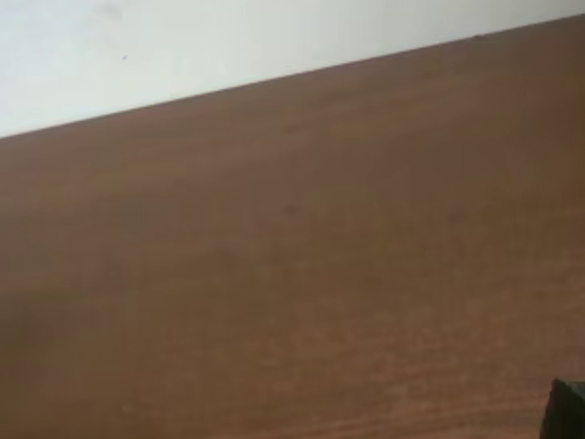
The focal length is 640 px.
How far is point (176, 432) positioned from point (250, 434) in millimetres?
36

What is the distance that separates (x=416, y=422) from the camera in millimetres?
291

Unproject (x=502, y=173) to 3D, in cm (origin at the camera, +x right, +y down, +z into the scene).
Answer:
(13.8, -3.1, 43.4)

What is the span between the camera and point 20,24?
556 mm

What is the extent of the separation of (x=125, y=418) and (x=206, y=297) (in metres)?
0.087

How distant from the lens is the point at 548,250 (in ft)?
1.204

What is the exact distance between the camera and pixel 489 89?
53.0cm

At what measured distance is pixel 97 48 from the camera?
0.580m

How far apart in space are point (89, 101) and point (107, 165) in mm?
113

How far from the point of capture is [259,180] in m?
0.472

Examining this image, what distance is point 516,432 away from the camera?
0.281 metres

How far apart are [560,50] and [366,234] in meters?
0.298

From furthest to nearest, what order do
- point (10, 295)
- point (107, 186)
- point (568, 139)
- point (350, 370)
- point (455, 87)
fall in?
point (455, 87) → point (107, 186) → point (568, 139) → point (10, 295) → point (350, 370)

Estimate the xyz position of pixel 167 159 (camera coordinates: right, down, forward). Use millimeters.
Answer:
(-104, -50, 524)

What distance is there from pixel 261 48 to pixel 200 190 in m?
0.194

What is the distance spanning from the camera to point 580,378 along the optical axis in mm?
298

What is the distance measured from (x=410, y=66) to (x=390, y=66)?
18 mm

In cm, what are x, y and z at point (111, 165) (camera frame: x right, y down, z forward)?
(-15.3, -4.6, 53.0)

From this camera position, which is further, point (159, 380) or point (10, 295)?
point (10, 295)

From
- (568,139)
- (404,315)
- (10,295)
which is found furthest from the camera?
(568,139)

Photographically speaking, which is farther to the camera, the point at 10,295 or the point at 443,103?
the point at 443,103

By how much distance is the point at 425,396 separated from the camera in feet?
0.988

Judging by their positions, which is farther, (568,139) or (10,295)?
(568,139)
